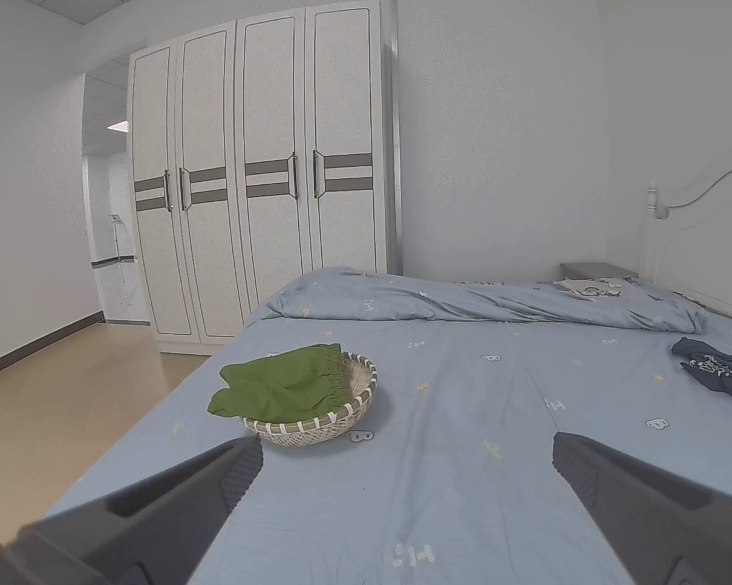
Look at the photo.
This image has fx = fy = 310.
The distance between the lens and pixel column 417, row 112 is 1.85 metres.
Looking at pixel column 238, row 180 and pixel column 205, row 439, what sits nearer the lens is pixel column 205, row 439.
Seen from the camera, pixel column 465, row 269 lies at a depth of 2.09 metres.
Checking pixel column 470, row 312 against pixel column 212, row 20, the farther from the camera turns out to be pixel column 212, row 20.
